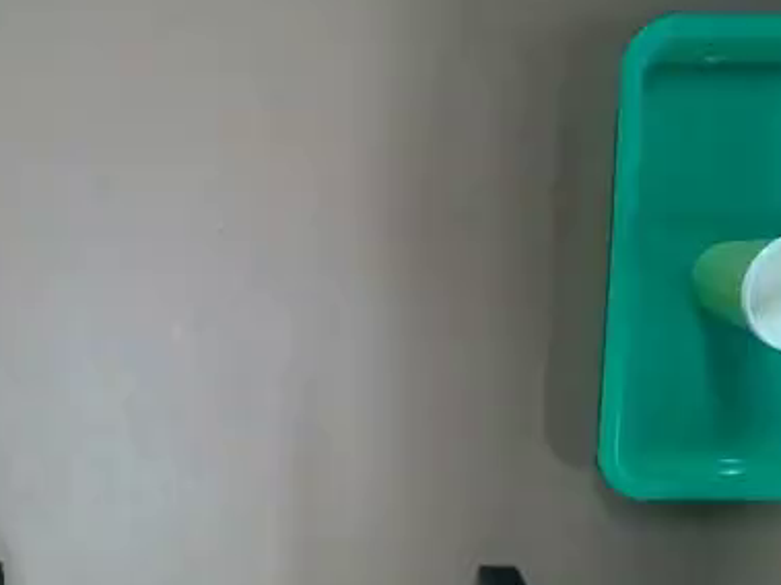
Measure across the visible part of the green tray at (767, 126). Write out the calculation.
True span ≈ 33.3 cm
Edges: (770, 15), (770, 499)
Span in pixels = 499 − 15 = 484 px
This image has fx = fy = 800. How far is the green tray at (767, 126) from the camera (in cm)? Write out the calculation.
Depth = focal length × true span ÷ span in pixels = 800 × 33.3 ÷ 484 = 55.0 cm
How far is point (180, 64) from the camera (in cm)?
55.6
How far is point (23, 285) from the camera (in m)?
0.578
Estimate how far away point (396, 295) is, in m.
0.576
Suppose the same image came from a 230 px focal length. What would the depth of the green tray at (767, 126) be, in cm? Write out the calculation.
Depth = focal length × true span ÷ span in pixels = 230 × 33.3 ÷ 484 = 15.8 cm
